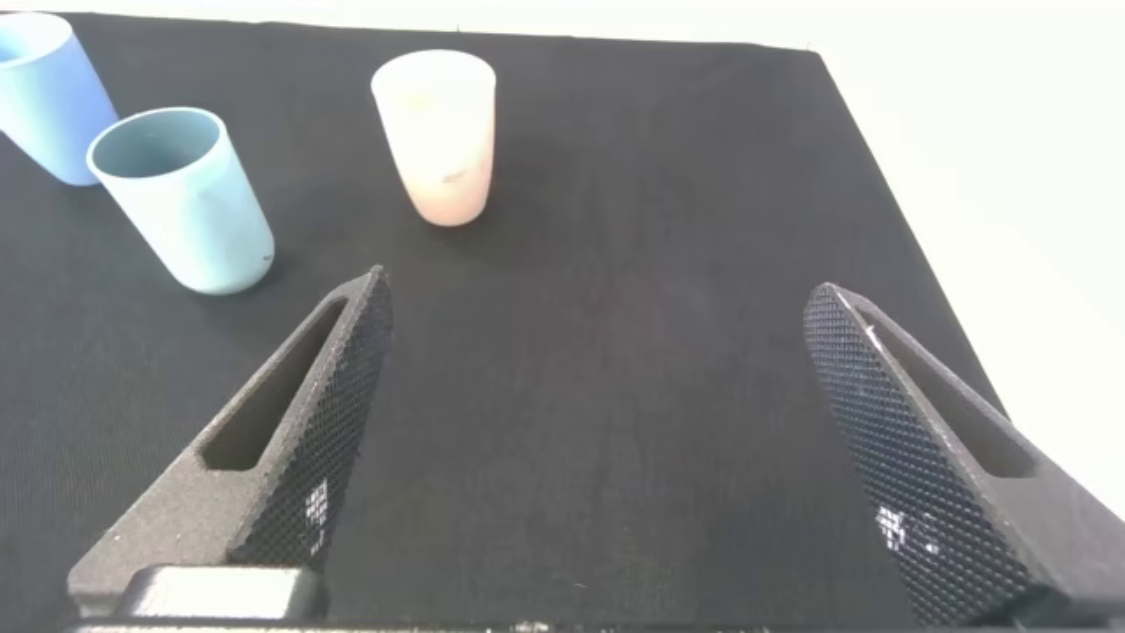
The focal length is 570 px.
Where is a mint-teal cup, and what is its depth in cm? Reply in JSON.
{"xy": [187, 199], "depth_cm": 31.9}
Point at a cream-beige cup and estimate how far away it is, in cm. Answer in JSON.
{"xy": [436, 130], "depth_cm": 35.7}
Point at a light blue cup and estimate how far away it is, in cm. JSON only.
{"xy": [50, 92], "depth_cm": 38.6}
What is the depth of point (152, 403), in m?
0.326
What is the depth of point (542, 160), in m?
0.491
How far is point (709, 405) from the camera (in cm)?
33.9
